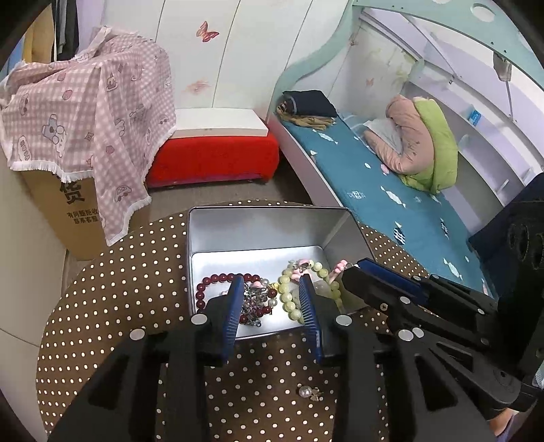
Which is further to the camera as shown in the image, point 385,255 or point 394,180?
point 394,180

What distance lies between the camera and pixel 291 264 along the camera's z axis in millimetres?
207

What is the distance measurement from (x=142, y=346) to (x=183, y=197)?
1.181 m

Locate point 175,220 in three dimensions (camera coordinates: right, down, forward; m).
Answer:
(-0.104, -0.008, 0.209)

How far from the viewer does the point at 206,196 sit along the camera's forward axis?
1176 mm

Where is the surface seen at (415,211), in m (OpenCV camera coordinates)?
(0.765, -0.086, 0.936)

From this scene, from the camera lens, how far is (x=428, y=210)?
0.998 meters

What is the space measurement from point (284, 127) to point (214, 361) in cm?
123.8

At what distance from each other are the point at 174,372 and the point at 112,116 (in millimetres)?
588

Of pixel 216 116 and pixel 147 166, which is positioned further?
pixel 216 116

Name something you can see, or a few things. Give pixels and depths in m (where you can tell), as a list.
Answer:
- open silver tin (265,213): 0.163 m
- brown dotted table (112,289): 0.145 m
- dark red bead bracelet (211,279)
- red ottoman (214,160): 1.052 m
- cardboard box (75,218)
- blue sheet (391,197): 0.926 m

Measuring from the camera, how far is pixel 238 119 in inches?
41.92

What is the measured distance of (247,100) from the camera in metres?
1.162

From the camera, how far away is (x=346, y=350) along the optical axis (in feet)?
0.205

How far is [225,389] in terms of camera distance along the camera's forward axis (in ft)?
0.413

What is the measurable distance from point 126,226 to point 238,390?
0.619 meters

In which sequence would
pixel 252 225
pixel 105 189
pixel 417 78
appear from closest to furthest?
pixel 252 225
pixel 105 189
pixel 417 78

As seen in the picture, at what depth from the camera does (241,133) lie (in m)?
1.026
